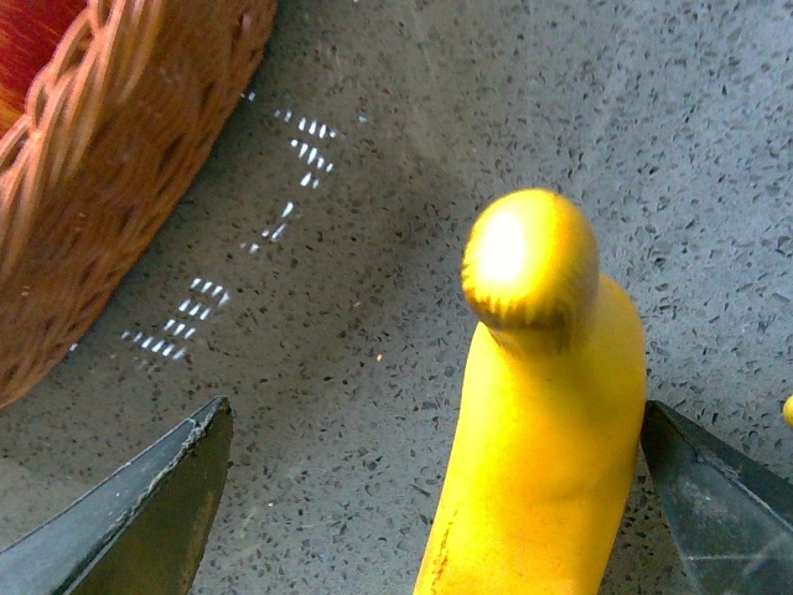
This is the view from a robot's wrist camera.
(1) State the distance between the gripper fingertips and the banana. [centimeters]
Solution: 3
